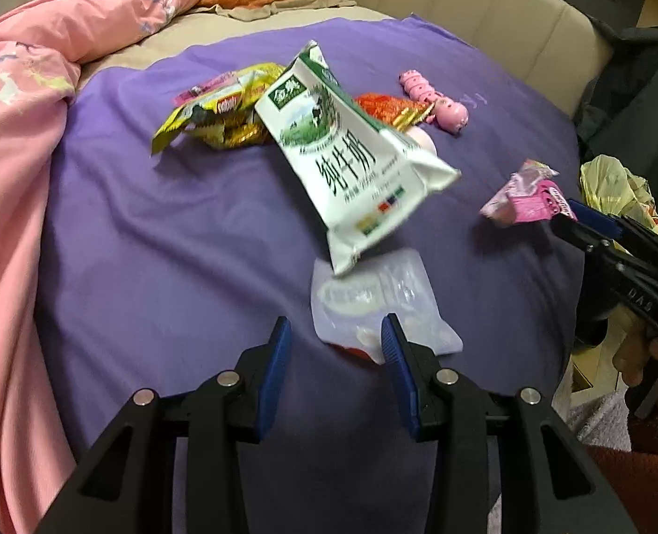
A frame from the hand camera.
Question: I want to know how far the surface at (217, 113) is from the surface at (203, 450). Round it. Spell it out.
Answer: Eight inches.

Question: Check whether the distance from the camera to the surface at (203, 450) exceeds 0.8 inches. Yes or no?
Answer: Yes.

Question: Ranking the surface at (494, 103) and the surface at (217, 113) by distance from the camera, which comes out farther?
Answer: The surface at (494, 103).

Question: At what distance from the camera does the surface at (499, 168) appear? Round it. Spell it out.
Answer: Ten inches.

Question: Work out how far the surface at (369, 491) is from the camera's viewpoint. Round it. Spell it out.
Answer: Four inches.

